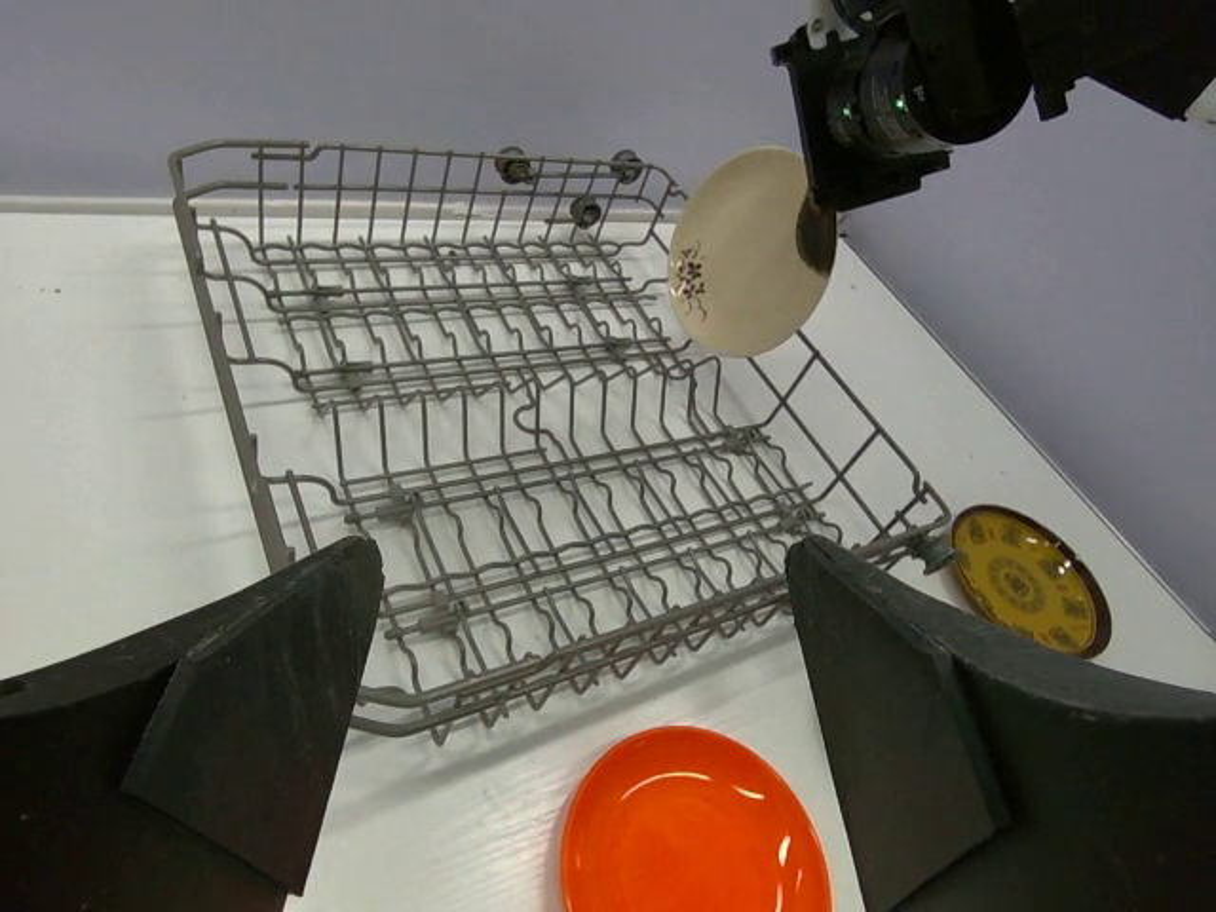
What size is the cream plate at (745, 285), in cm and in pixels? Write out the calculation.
Real size ≈ 14.8 cm
Edge pixels: (726, 354), (778, 146)
Apparent size = sqrt((778 - 726)^2 + (354 - 146)^2) = 214 px
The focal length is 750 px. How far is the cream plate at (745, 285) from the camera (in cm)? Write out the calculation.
Distance = focal length * real size / apparent size = 750 * 14.8 / 214 = 51.9 cm
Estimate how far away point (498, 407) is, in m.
0.57
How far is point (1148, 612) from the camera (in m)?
0.67
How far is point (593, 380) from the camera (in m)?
0.62
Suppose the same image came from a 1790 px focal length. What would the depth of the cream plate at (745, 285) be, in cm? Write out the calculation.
Distance = focal length * real size / apparent size = 1790 * 14.8 / 214 = 123.8 cm
